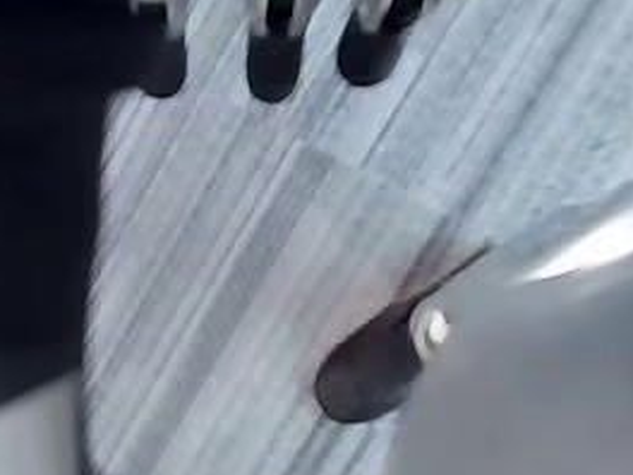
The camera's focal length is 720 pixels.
(1) distance from camera to pixel <1, 164> (inches)? Number only.
Solution: 1.7
(2) Which of pixel <485, 392> and pixel <312, 113> is at the greater distance from the camera?
Solution: pixel <312, 113>
(3) What distance separates pixel <571, 344> from the camera (inches)? Number only.
Solution: 4.4
(4) So how far is pixel <332, 387> from pixel <1, 164> (inches)? Number only.
Solution: 20.6
(5) Distance, pixel <571, 344> to pixel <619, 185> (inches)? Number only.
Solution: 18.9
(6) If you measured straight from pixel <312, 113> to pixel <526, 97> with a ruler, what would you get (inches)? Number only.
Solution: 6.0
(7) Give me the depth of pixel <619, 185>. Measure in inches. Number only.
Solution: 21.9
